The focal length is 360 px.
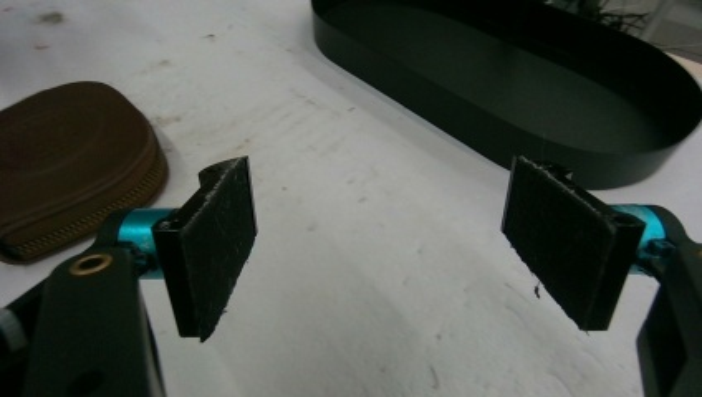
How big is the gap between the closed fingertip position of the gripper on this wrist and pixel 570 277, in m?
0.05

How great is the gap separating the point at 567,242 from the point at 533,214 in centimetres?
1.4

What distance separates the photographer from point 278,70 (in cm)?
28.0

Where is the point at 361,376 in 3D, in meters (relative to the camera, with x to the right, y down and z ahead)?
(0.004, 0.071, 0.142)

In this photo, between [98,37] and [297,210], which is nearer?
[297,210]

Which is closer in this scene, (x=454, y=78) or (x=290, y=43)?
(x=454, y=78)

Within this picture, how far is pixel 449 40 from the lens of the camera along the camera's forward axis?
312mm

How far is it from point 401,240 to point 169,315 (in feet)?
0.37

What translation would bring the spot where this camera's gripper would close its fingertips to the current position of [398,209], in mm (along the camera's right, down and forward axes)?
(17, 0, 83)

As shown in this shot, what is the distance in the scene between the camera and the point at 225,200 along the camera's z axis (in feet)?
0.30

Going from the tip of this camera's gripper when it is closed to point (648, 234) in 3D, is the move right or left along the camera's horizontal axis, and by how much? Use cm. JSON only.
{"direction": "right", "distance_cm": 5.8}

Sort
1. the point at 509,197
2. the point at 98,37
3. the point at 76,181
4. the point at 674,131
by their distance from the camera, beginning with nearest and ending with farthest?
the point at 509,197 < the point at 76,181 < the point at 674,131 < the point at 98,37

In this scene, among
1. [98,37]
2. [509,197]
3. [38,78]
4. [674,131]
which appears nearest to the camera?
[509,197]

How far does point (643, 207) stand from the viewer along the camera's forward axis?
0.283ft

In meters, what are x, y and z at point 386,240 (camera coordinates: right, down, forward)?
(0.018, 0.022, 0.183)

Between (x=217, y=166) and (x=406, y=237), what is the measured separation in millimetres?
110

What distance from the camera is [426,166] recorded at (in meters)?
0.22

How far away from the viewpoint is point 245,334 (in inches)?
5.97

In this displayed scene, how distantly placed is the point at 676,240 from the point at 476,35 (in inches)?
11.36

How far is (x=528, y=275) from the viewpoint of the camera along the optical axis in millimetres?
171

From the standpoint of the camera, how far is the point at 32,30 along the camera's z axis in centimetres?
31.8

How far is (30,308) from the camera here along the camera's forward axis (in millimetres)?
62

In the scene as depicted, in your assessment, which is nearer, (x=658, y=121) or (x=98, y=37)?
(x=658, y=121)

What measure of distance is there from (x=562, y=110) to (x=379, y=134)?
133mm

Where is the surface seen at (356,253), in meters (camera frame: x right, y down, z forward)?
(0.003, 0.027, 0.177)

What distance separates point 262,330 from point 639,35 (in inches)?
78.99

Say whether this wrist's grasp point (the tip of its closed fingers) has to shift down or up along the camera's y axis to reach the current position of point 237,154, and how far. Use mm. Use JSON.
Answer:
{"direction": "up", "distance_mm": 33}
